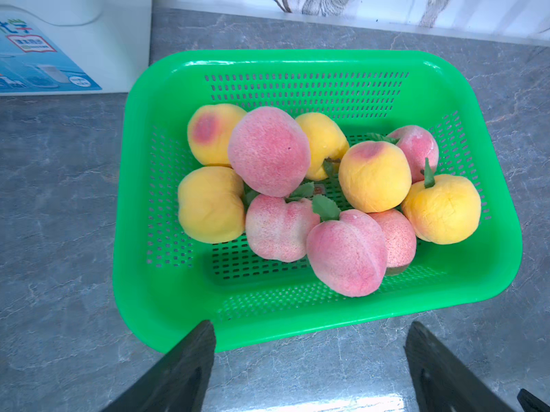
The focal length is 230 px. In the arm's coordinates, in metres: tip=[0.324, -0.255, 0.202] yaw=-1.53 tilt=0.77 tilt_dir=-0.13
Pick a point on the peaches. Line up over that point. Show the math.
Peaches: pixel (375, 176)
Spot straight below the gripper: (285, 302)
Offset right in the image ≈ 0.087 m
Offset up in the image ≈ 0.112 m
Image right, in the arm's axes = (cos(yaw), sin(yaw)) = (cos(-1.53), sin(-1.53)) = (0.041, -0.999)
Image up, in the arm's axes = (-sin(yaw), cos(yaw)) = (0.999, 0.041)
Move = offset right × image right + offset up × image up = 0.087 × (0.041, -0.999) + 0.112 × (0.999, 0.041) = (0.115, -0.082) m
New position = tip + move = (0.324, -0.255) + (0.115, -0.082) = (0.439, -0.337) m
Length of the move = √(0.115² + (-0.082)²) = 0.141 m
Already lined up (within 0.02 m)? 0.141 ≥ 0.02, so no
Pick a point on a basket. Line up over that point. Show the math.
Basket: pixel (329, 58)
Spot straight below the gripper: (285, 302)
Offset right in the image ≈ 0.043 m
Offset up in the image ≈ 0.244 m
Image right, in the arm's axes = (cos(yaw), sin(yaw)) = (cos(-1.53), sin(-1.53)) = (0.041, -0.999)
Image up, in the arm's axes = (-sin(yaw), cos(yaw)) = (0.999, 0.041)
Move = offset right × image right + offset up × image up = 0.043 × (0.041, -0.999) + 0.244 × (0.999, 0.041) = (0.246, -0.033) m
New position = tip + move = (0.324, -0.255) + (0.246, -0.033) = (0.570, -0.288) m
Length of the move = √(0.246² + (-0.033)²) = 0.248 m
Already lined up (within 0.02 m)? 0.248 ≥ 0.02, so no
